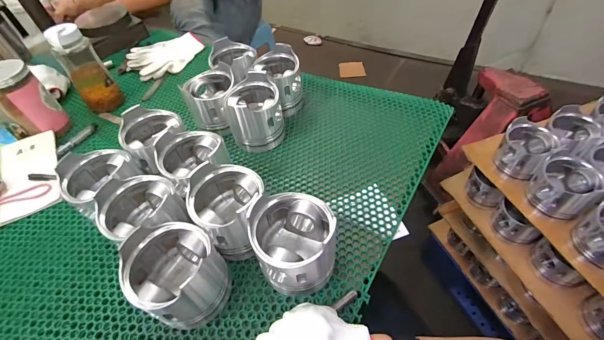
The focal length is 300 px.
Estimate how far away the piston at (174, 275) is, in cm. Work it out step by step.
Edges: (118, 275), (229, 275)
Physical size ≈ 13.9 cm
Size in pixels = 229 − 118 = 111 px
Depth = focal length × physical size ÷ size in pixels = 300 × 13.9 ÷ 111 = 37.6 cm
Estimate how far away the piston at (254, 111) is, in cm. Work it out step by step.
Edges: (254, 70), (254, 152)
Physical size ≈ 15.7 cm
Size in pixels = 152 − 70 = 82 px
Depth = focal length × physical size ÷ size in pixels = 300 × 15.7 ÷ 82 = 57.4 cm
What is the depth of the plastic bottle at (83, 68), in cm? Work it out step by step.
Edges: (56, 25), (112, 111)
Physical size ≈ 21.9 cm
Size in pixels = √((112 − 56)² + (111 − 25)²) = 103 px
Depth = focal length × physical size ÷ size in pixels = 300 × 21.9 ÷ 103 = 63.8 cm
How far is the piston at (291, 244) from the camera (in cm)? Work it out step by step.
Edges: (291, 192), (291, 296)
Physical size ≈ 13.5 cm
Size in pixels = 296 − 192 = 104 px
Depth = focal length × physical size ÷ size in pixels = 300 × 13.5 ÷ 104 = 38.9 cm
